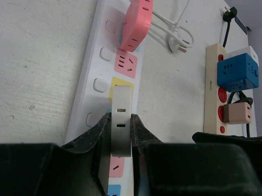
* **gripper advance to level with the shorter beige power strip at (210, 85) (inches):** 7
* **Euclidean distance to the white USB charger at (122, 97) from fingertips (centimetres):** 2
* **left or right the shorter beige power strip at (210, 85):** right
